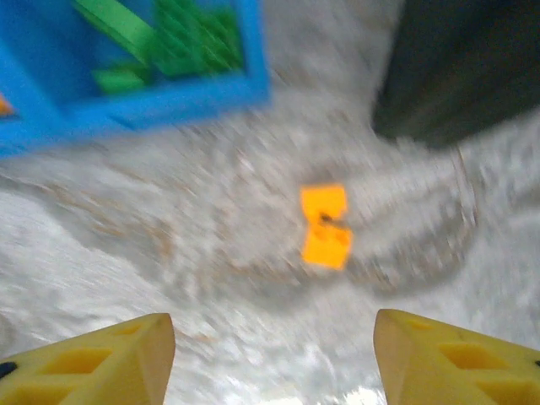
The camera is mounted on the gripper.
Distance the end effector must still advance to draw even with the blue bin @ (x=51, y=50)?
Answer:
Roughly 17.0 cm.
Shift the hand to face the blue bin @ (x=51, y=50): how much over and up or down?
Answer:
14.6 cm to the left and 7.1 cm up, roughly.
